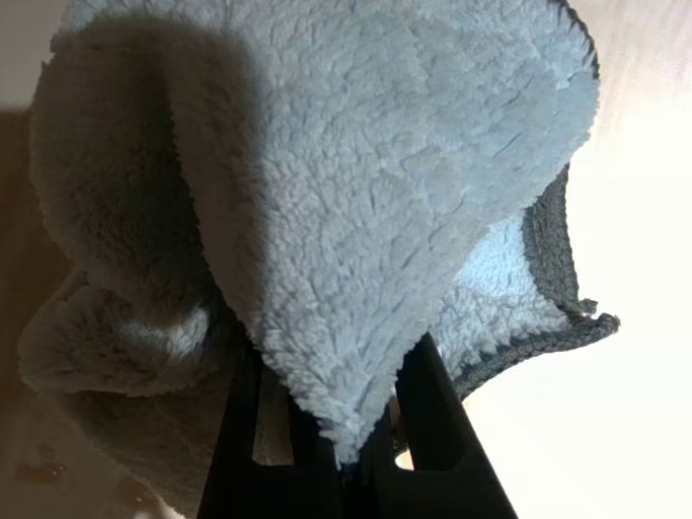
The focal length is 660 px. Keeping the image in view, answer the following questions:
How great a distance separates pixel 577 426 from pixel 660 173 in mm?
104

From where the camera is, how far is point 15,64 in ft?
0.690

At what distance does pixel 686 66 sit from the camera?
0.897 feet

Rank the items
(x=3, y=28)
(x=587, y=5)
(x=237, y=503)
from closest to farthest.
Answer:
(x=237, y=503), (x=3, y=28), (x=587, y=5)

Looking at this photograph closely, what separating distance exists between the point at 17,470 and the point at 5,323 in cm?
5.3

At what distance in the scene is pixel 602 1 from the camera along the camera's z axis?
0.861 feet

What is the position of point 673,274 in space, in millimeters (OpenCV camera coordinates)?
(128, 6, 277)

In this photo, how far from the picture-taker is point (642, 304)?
274mm

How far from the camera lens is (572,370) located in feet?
0.877

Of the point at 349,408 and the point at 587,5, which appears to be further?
the point at 587,5

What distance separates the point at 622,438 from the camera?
0.275 metres

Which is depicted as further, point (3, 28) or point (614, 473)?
point (614, 473)

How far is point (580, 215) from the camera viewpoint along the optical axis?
0.264 meters

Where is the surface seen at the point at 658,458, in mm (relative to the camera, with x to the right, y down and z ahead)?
(126, 82, 280)

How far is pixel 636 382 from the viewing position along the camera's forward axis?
0.903 feet

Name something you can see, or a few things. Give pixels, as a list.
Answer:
- cloth (328, 154)

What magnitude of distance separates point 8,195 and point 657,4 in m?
0.249

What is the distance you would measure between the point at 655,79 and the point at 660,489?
0.164 metres
